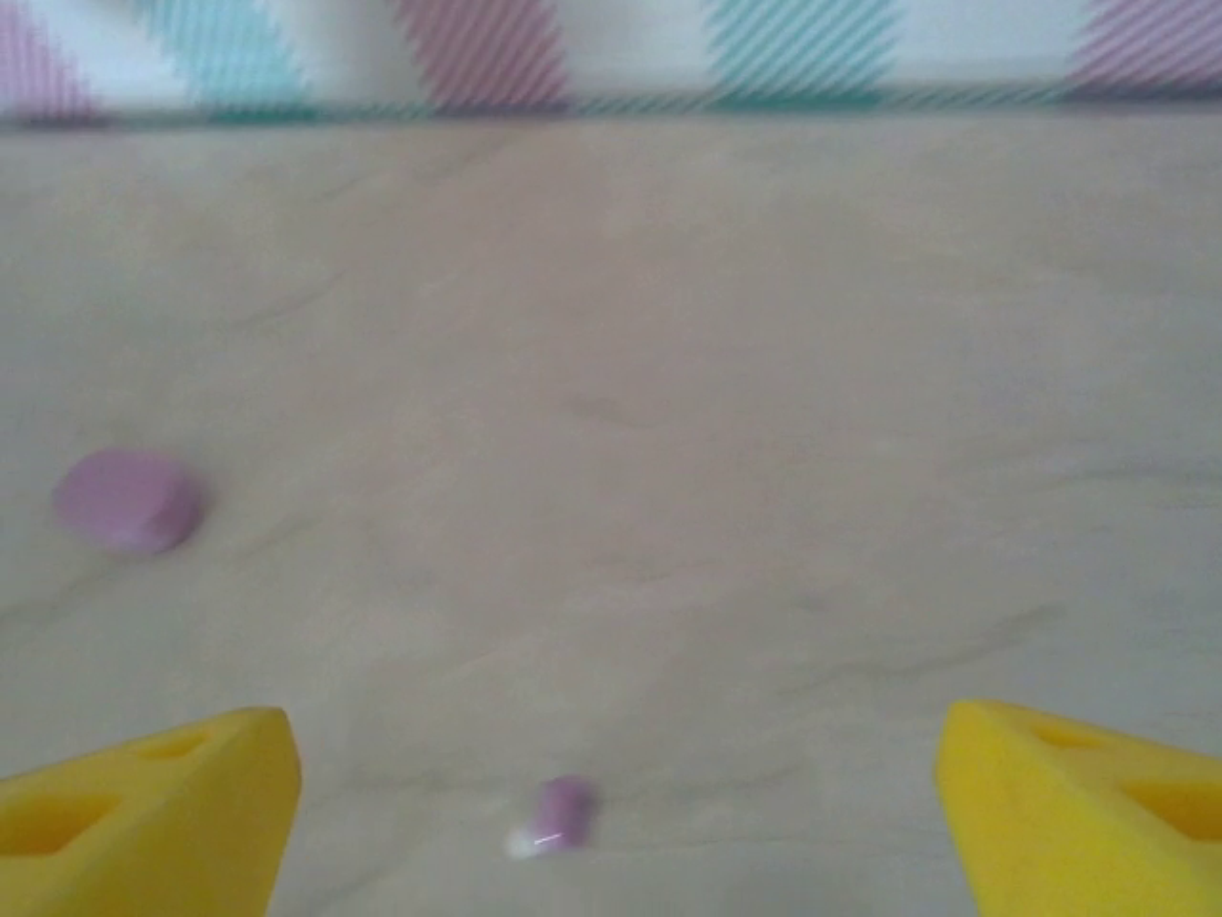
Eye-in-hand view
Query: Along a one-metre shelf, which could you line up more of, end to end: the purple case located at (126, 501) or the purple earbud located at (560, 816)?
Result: The purple earbud.
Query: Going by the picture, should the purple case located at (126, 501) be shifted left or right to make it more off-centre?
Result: Left.
